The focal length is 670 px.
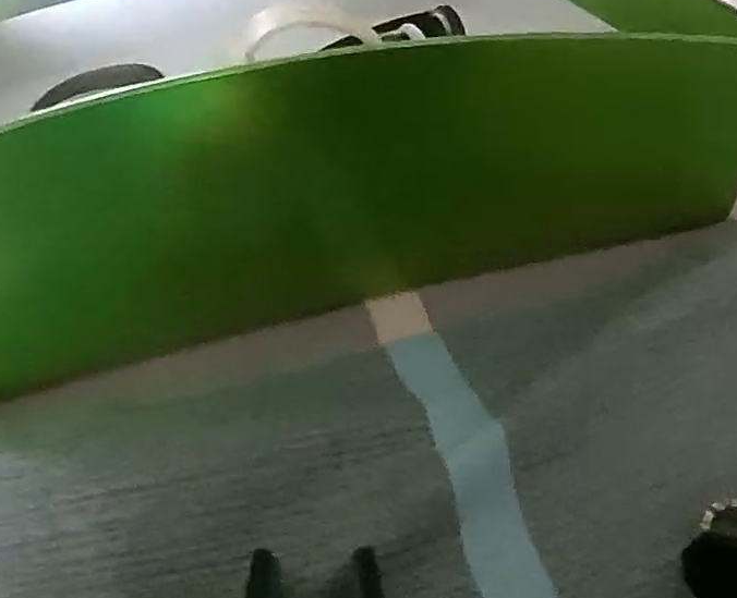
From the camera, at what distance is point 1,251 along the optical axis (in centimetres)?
12.5

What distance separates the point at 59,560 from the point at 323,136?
106 mm

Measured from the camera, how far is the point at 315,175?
0.146 m

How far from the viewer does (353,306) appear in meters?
0.180

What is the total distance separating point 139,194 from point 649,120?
0.135 meters

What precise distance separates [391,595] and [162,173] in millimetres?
96

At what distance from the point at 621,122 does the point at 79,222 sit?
13.8 cm

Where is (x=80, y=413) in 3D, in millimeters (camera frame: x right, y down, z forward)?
(-70, 26, 150)

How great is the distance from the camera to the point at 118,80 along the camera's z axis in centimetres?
27.3

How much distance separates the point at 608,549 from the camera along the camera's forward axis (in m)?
0.132

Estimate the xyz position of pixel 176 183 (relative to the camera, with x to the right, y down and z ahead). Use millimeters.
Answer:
(-39, -25, 133)

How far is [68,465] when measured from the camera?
140mm

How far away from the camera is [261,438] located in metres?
0.149

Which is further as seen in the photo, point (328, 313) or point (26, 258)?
point (328, 313)

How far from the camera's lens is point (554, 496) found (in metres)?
0.141

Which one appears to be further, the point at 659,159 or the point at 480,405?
the point at 659,159

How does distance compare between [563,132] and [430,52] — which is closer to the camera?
[430,52]
